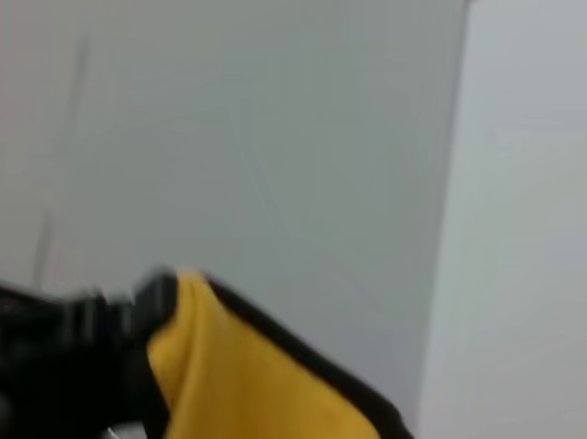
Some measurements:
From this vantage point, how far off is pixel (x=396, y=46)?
902 millimetres
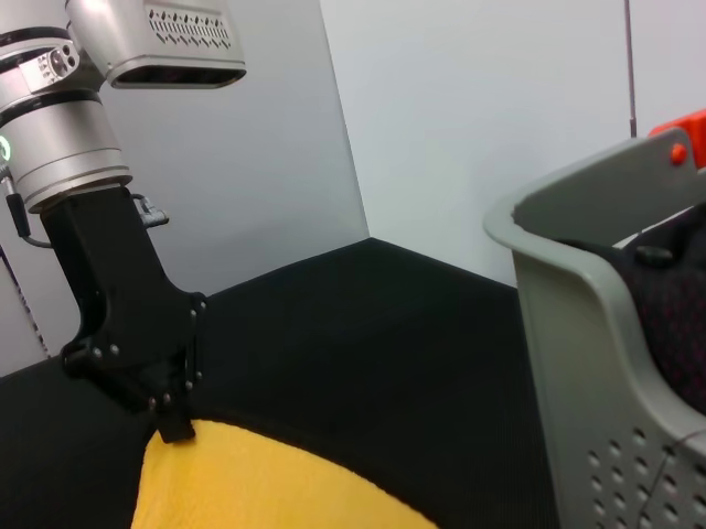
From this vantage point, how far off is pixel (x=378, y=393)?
528 millimetres
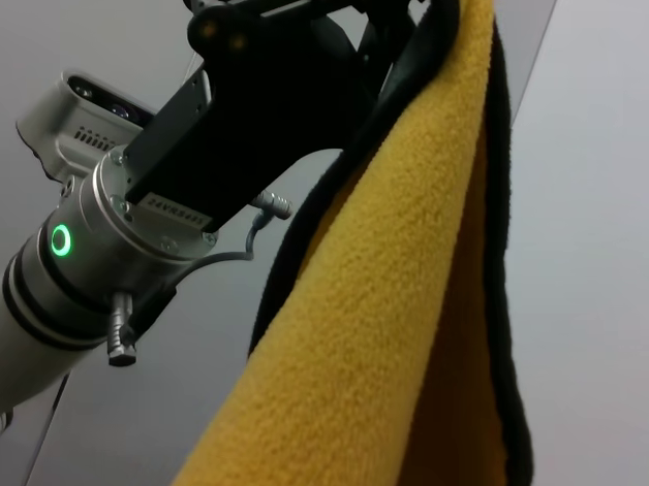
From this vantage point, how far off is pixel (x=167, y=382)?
630 millimetres
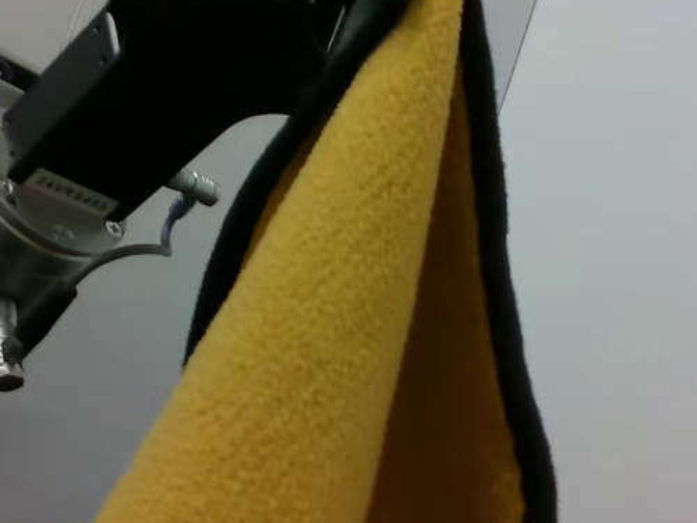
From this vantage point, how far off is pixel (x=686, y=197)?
616 millimetres
